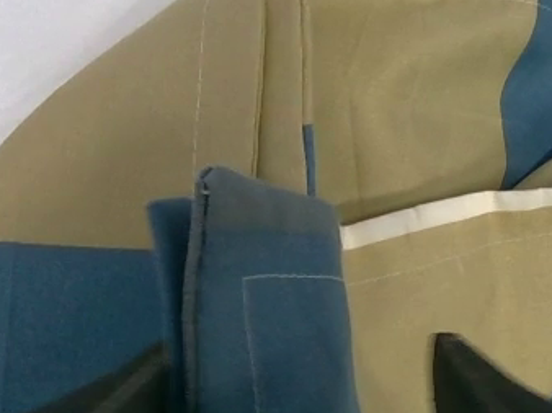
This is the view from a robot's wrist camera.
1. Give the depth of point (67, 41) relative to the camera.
Point (67, 41) has a depth from the camera of 21.7 cm.
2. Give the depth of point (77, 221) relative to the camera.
Point (77, 221) has a depth from the camera of 20.4 cm.
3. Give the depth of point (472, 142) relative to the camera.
Point (472, 142) has a depth from the camera of 26.1 cm.
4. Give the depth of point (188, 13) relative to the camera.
Point (188, 13) has a depth from the camera of 21.2 cm.
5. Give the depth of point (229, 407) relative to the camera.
Point (229, 407) has a depth from the camera of 13.4 cm.
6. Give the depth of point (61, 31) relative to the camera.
Point (61, 31) has a depth from the camera of 21.6 cm.
